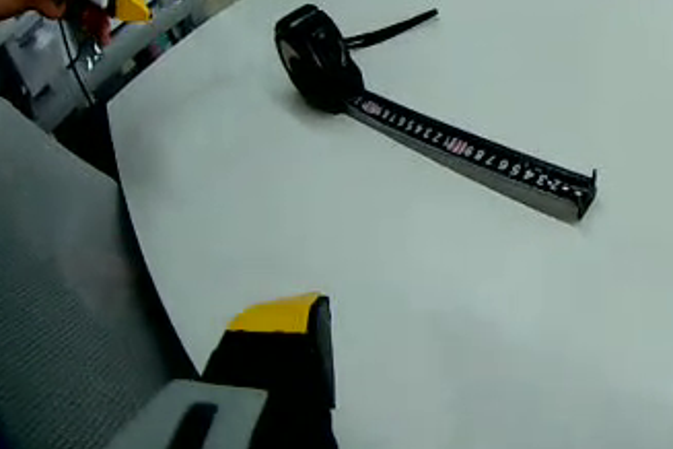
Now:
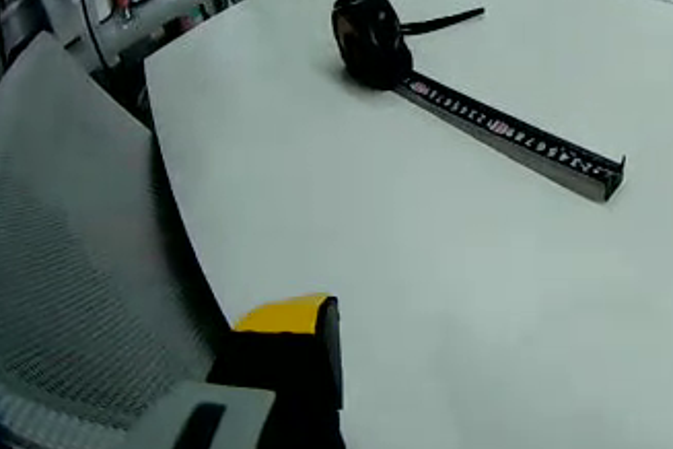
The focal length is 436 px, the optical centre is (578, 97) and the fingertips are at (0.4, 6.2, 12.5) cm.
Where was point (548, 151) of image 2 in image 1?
[511, 169]
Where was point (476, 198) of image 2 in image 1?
[438, 230]
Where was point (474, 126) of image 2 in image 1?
[431, 147]
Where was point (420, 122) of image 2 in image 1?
[376, 146]
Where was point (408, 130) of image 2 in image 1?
[364, 155]
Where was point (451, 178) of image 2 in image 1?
[411, 208]
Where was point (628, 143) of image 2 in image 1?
[598, 149]
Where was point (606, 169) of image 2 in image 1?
[576, 186]
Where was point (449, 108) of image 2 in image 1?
[403, 128]
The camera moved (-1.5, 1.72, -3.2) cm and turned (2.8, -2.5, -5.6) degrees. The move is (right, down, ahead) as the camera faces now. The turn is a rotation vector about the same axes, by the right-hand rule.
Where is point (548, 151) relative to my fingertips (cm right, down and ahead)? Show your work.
Match in image 1: (511, 169)
Lens distortion: small
Without the rotation = (511, 169) rotated by (-2.8, 2.5, 5.6) degrees = (522, 185)
Parallax in y = 185 - 151 = 34 px
Pixels from centre = 185 - 97 = 88 px
Depth = (focal length * move down - pixels from centre * move ahead) / parallax = (436 * 1.72 - 88 * (-3.2)) / 34 = (749.92 - (-281.6)) / 34 = 1031.52 / 34 = 30.3 cm
Right of the camera = (x - centre x) * depth / focal length = (548 - 578) * 30.3 / 436 = -2.1 cm
Down from the camera = (y - centre y) * depth / focal length = (151 - 97) * 30.3 / 436 = 3.8 cm
Offset = (right, down, depth) - fingertips = (-2.1, 3.8, 30.3) - (0.4, 6.2, 12.5) = (-2.5, -2.4, 17.8) cm
Would closing now pinch that exact spot? no
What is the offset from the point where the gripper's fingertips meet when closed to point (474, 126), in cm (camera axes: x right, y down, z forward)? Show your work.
Match in image 1: (431, 147)
Lens distortion: too large to triangulate
Estimated depth: about 33.4 cm
Right of the camera: about -8.2 cm
Down from the camera: about 2.3 cm
Offset = (right, down, depth) - fingertips = (-8.2, 2.3, 33.4) - (0.4, 6.2, 12.5) = (-8.6, -3.9, 20.9) cm
Would closing now pinch that exact spot? no
